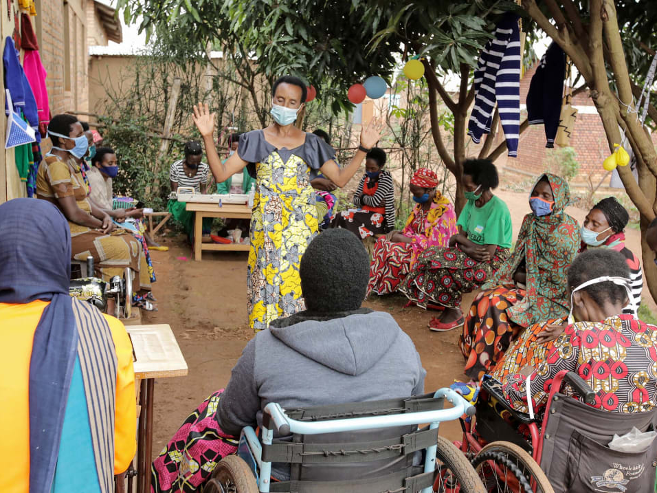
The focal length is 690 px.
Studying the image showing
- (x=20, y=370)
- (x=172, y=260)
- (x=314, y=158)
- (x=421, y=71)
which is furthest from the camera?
(x=172, y=260)

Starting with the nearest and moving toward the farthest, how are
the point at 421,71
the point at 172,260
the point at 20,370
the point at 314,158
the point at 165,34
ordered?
the point at 20,370 < the point at 314,158 < the point at 421,71 < the point at 172,260 < the point at 165,34

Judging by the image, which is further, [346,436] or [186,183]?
[186,183]

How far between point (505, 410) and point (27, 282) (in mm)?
1889

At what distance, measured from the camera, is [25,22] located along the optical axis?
5.89 m

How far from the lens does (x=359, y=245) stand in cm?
214

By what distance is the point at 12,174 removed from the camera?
5.21m

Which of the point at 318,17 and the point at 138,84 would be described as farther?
the point at 138,84

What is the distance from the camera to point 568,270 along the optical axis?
3.07 meters

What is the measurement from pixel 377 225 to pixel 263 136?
3.75 m

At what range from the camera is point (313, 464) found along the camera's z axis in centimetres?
195

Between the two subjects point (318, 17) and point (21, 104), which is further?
point (318, 17)

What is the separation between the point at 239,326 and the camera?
6.02m

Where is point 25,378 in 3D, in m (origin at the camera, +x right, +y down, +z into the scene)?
(-0.77, 0.34, 1.75)

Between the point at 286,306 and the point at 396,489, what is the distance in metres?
2.31

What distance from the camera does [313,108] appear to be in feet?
36.5

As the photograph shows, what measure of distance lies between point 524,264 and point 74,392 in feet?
12.5

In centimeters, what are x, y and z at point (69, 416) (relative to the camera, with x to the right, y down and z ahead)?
(-68, 44, 180)

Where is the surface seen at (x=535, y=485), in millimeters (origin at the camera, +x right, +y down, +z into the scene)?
(708, 818, 2387)

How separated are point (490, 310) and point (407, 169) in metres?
7.51

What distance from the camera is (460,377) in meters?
5.07

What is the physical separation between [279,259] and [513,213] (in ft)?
37.5

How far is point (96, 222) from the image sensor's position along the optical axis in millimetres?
5400
